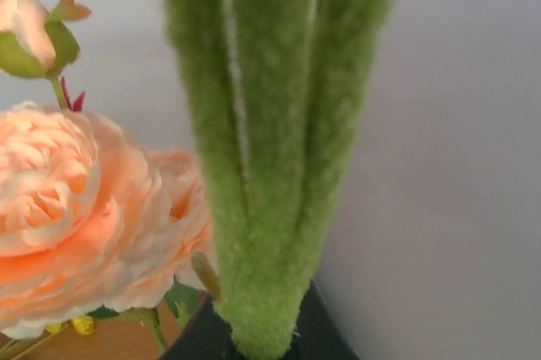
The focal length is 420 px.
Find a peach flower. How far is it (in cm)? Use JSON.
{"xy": [49, 217], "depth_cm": 10.8}
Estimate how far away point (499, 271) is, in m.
0.315
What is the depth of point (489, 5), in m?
0.296
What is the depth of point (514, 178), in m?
0.293
